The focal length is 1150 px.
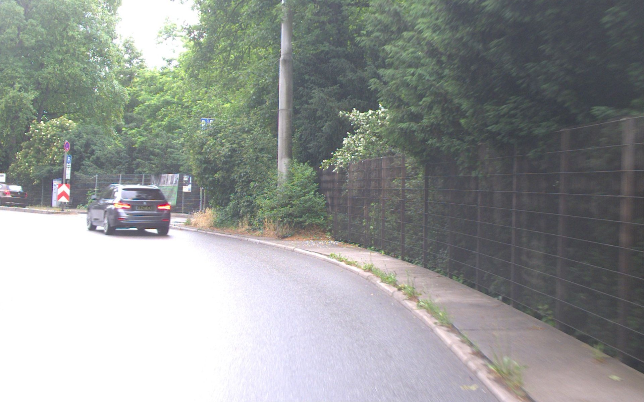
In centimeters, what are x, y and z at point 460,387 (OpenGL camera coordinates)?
(106, -143, -867)

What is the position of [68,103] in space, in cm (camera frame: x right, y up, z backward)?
(-1723, 639, -7885)

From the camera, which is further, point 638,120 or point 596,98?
point 596,98

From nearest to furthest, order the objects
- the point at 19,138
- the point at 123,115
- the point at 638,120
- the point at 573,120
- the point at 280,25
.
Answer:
1. the point at 638,120
2. the point at 573,120
3. the point at 280,25
4. the point at 19,138
5. the point at 123,115

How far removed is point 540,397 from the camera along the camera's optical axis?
7726 mm

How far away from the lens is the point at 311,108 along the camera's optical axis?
3165cm

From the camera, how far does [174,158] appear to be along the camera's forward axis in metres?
56.9

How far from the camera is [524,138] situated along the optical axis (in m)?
12.4

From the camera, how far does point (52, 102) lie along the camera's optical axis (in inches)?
2902

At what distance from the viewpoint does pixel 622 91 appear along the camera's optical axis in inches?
452

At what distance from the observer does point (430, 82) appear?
14.9m

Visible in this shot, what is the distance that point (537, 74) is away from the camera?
435 inches

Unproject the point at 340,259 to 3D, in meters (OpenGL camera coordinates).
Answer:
(0.39, -1.19, -21.86)

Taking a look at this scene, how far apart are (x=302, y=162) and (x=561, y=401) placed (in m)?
23.1

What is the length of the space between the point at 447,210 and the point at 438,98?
10.2 feet

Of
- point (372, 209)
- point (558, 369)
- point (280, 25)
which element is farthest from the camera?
point (280, 25)

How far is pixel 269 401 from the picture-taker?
8.04m

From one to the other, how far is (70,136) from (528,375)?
6144cm

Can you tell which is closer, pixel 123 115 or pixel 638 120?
pixel 638 120

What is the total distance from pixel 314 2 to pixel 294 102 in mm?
3794

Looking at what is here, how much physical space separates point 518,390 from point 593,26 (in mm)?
3576

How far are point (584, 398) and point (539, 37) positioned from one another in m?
4.34

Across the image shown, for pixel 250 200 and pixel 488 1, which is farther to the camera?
pixel 250 200
